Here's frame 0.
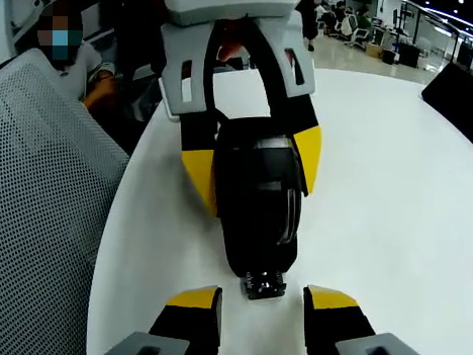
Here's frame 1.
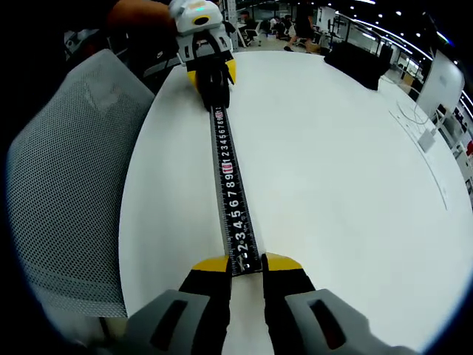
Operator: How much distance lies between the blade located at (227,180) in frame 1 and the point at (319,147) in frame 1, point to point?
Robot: 12.6 cm
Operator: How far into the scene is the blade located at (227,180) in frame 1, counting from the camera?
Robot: 15.2 cm
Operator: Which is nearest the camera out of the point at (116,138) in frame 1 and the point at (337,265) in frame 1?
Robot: The point at (337,265) in frame 1
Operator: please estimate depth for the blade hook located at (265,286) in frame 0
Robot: 11.8 cm
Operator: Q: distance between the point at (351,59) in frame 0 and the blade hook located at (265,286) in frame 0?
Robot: 400.2 cm
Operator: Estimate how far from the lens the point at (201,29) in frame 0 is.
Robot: 10.4 cm
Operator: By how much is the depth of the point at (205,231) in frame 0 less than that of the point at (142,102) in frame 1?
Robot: 10.8 cm
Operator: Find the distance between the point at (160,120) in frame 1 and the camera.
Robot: 23.7 cm
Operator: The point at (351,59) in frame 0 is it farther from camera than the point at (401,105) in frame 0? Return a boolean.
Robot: True
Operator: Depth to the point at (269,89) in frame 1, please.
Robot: 26.3 cm
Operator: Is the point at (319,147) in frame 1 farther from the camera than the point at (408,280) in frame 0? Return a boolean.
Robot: True
